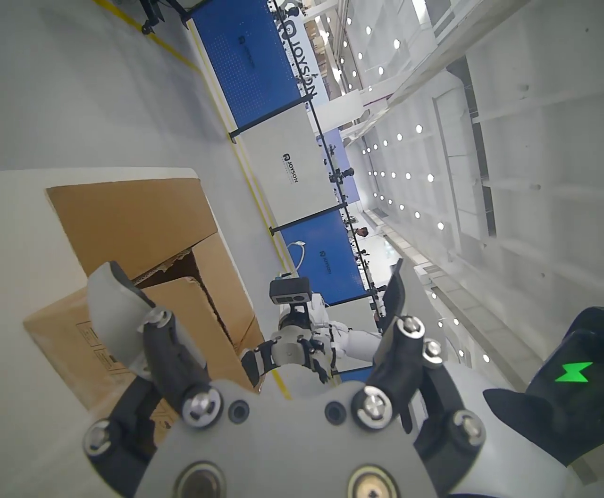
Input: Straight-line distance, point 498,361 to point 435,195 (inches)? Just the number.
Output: 166.1
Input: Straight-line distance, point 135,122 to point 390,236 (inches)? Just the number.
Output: 272.1
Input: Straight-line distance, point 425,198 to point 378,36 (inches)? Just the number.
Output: 171.2
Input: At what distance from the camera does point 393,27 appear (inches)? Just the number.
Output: 183.2
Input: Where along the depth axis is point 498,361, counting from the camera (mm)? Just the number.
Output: 4359
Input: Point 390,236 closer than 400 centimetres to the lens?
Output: no
